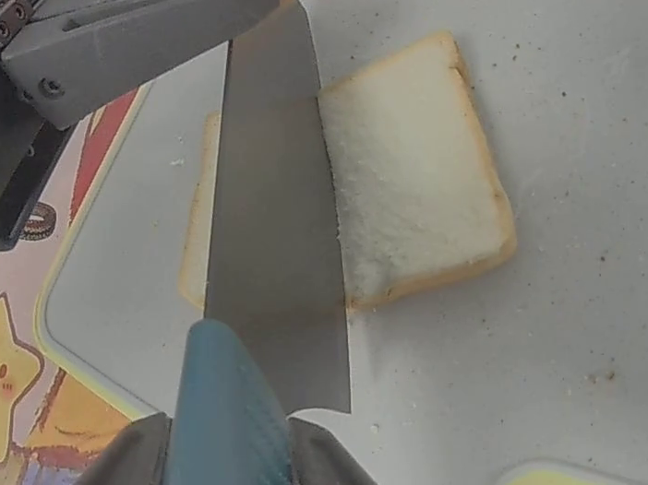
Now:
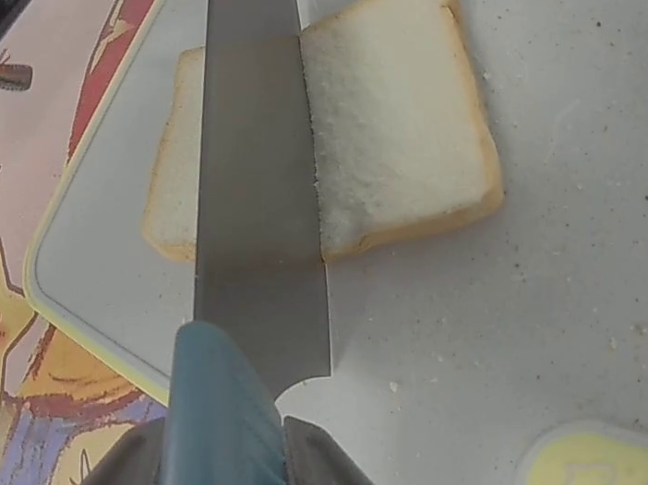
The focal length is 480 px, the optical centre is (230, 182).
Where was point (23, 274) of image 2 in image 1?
[32, 323]
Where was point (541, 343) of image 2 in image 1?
[504, 391]
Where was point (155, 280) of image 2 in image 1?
[158, 333]
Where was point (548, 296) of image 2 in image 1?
[511, 349]
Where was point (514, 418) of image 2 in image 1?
[481, 458]
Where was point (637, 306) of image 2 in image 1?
[591, 357]
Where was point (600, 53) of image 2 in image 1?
[562, 123]
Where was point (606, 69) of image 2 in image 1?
[567, 138]
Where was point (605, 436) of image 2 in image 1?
[562, 474]
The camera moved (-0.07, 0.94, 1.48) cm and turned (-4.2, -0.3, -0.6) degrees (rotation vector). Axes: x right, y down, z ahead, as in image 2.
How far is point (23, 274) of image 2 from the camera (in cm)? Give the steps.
Match in image 1: (32, 323)
Lens distortion: too large to triangulate
Depth ~ 20.8 cm
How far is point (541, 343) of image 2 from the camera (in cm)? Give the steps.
Match in image 1: (504, 391)
Lens distortion: too large to triangulate
Depth ~ 9.2 cm
